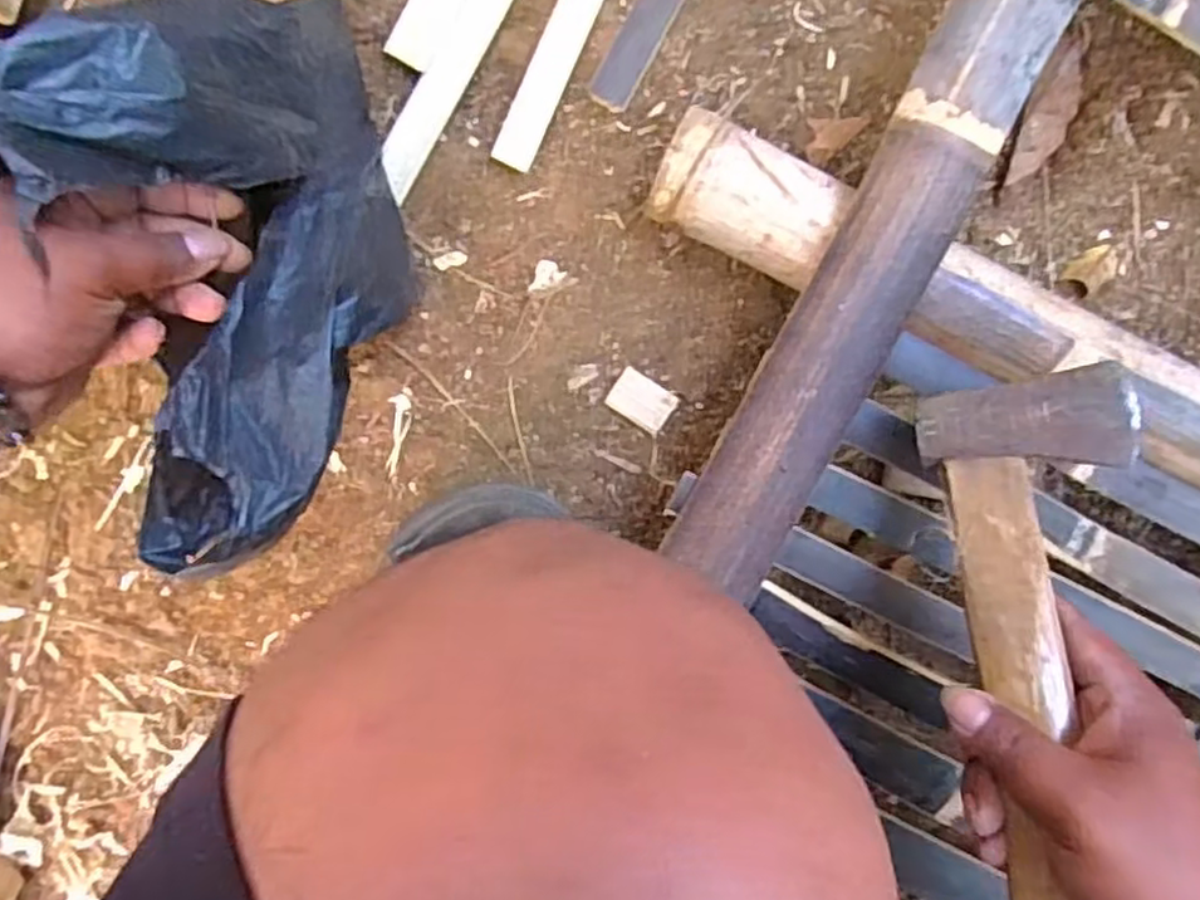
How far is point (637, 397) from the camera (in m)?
0.50
